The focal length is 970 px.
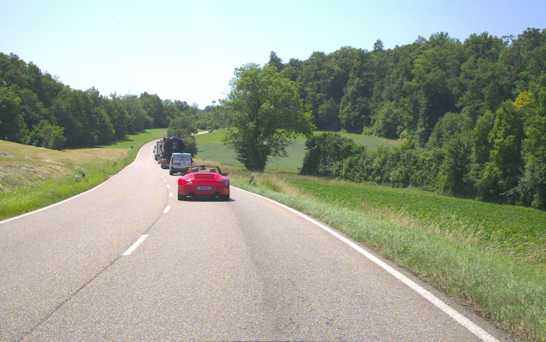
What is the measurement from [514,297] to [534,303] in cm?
42

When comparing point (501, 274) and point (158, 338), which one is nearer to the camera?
point (158, 338)

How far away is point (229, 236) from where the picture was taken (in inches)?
734

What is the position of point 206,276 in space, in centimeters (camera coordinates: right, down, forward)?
(-84, 139, 1259)

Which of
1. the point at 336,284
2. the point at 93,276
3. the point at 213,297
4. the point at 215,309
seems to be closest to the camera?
the point at 215,309

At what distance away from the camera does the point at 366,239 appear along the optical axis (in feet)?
58.7

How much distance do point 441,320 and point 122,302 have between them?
10.8 ft

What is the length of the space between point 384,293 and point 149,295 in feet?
8.77

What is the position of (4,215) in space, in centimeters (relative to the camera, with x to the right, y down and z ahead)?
(-663, 118, 2418)

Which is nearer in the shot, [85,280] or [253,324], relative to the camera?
[253,324]

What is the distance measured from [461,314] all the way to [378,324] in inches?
40.3

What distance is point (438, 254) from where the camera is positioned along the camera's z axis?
562 inches

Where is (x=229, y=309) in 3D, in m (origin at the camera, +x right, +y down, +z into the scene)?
(-0.41, 1.41, 9.80)

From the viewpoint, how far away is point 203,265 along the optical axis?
13736mm

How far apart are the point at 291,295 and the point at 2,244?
789cm

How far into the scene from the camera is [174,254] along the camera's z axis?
15201 mm

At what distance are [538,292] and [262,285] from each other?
321cm

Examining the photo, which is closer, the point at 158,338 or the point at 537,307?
the point at 158,338

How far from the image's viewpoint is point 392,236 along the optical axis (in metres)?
17.0

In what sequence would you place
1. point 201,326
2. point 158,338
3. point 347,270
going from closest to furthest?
point 158,338, point 201,326, point 347,270

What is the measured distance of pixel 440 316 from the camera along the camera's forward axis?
948 centimetres

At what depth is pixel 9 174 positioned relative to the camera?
44.1 m

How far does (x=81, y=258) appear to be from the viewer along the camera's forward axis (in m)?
14.6
